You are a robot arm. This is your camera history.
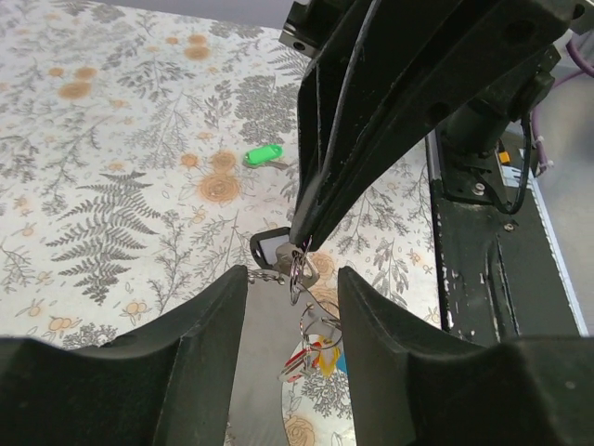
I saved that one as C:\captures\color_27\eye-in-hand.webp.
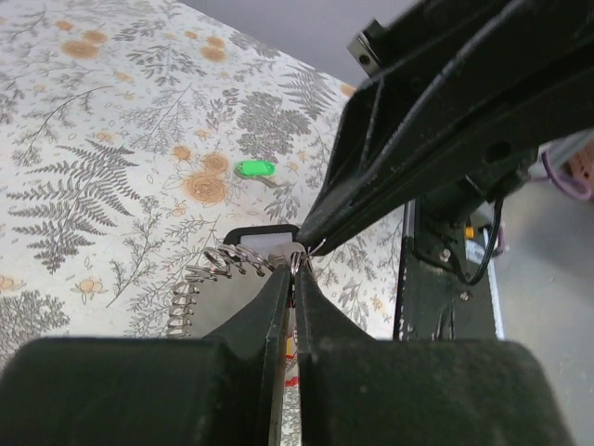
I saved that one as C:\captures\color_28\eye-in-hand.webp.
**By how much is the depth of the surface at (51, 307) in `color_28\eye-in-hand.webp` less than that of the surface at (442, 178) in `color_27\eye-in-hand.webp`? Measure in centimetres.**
15.4 cm

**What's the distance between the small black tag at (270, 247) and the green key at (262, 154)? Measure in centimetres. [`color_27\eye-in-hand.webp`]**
26.2 cm

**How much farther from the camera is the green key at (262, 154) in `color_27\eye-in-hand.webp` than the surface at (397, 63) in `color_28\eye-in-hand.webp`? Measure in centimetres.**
27.3 cm

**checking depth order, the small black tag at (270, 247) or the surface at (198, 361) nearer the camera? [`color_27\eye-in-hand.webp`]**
the surface at (198, 361)

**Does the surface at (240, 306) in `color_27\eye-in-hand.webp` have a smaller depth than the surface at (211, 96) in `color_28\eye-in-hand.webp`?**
yes

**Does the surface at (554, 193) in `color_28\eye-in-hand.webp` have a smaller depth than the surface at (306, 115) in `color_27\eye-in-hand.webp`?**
no

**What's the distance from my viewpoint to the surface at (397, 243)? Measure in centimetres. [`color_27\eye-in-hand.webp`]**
36.8 cm

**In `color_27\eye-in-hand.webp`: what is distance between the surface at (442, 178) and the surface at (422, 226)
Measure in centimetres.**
7.5 cm

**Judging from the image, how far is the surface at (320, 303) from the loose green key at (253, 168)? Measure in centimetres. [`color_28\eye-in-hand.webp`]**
33.8 cm

